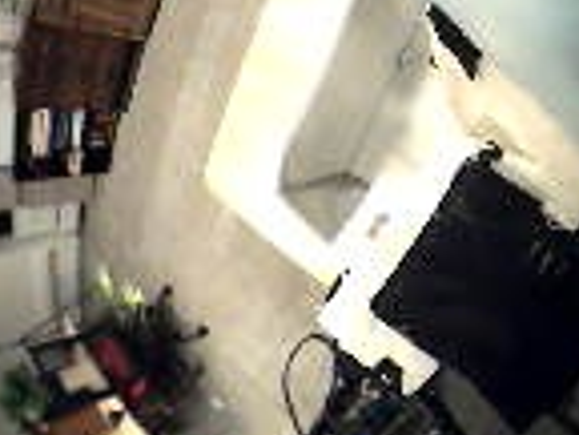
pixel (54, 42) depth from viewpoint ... 138 centimetres
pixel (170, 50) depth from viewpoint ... 167 centimetres
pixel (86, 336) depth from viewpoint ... 168 centimetres
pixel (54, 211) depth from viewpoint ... 257 centimetres
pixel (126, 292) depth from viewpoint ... 264 centimetres
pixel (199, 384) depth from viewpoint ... 234 centimetres
